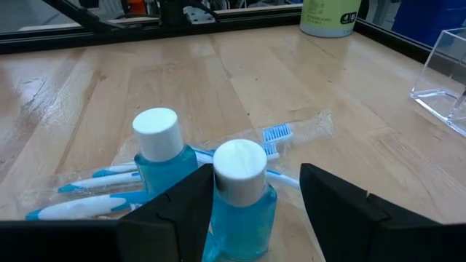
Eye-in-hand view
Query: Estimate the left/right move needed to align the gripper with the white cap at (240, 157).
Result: For the white cap at (240, 157): 8 mm left.
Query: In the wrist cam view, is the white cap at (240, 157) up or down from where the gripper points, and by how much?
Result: Estimate: 11 mm up.
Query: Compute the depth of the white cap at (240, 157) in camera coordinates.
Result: Depth: 98 mm.
